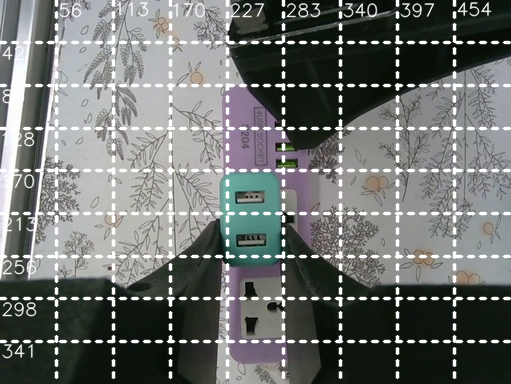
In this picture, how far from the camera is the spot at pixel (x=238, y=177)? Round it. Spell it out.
thirteen centimetres
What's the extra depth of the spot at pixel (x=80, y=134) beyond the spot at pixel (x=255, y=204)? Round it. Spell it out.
seven centimetres
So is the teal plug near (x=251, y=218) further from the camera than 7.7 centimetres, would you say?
yes
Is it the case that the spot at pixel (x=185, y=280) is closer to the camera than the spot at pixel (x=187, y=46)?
yes
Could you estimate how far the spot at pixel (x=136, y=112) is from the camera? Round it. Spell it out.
twenty centimetres
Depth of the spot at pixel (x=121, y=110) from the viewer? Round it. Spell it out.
twenty centimetres
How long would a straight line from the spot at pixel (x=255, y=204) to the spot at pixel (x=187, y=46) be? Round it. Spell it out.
fourteen centimetres
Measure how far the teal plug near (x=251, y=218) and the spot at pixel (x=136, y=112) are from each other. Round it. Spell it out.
twelve centimetres
